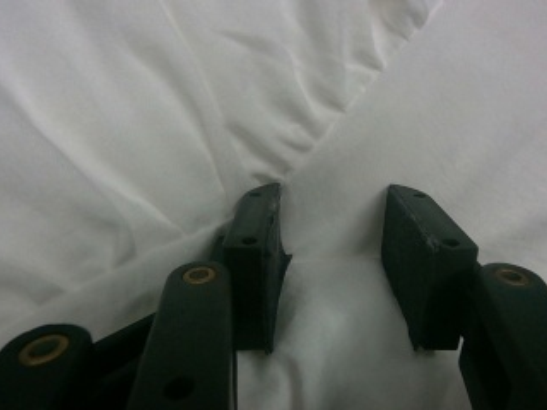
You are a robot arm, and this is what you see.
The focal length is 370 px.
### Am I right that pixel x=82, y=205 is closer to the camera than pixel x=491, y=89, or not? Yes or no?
yes

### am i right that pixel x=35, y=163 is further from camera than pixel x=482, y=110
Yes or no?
no

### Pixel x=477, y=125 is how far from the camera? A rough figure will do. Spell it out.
one hundred thirty-six millimetres

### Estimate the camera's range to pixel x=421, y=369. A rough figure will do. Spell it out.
eighty-seven millimetres

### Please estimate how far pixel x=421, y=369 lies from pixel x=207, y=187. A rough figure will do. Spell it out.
seventy-four millimetres

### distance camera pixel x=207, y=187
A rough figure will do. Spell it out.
one hundred eight millimetres

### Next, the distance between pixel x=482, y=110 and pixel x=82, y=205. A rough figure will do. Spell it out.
one hundred forty-two millimetres

